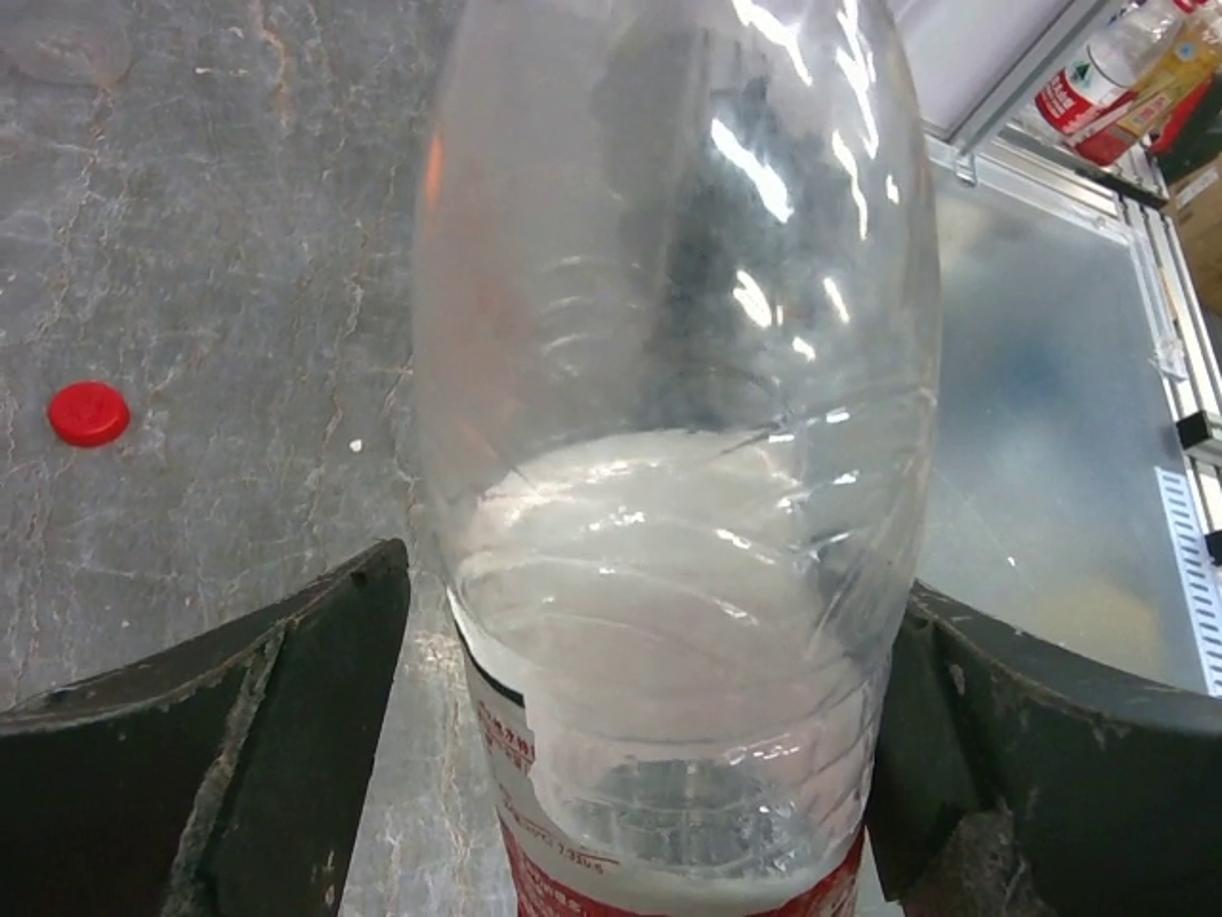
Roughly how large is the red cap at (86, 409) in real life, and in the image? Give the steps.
True size ~ 3.3 cm
Opposite edges: (74, 385), (103, 443)
Apparent size = sqrt((103 - 74)**2 + (443 - 385)**2) = 65 px
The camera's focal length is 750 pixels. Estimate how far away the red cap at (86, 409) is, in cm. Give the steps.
Depth = focal length * true size / apparent size = 750 * 3.3 / 65 = 38.1 cm
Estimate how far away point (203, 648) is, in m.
0.092
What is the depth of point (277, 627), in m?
0.099
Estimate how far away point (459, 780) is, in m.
0.355
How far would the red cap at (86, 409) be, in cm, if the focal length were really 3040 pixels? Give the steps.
Depth = focal length * true size / apparent size = 3040 * 3.3 / 65 = 154.3 cm
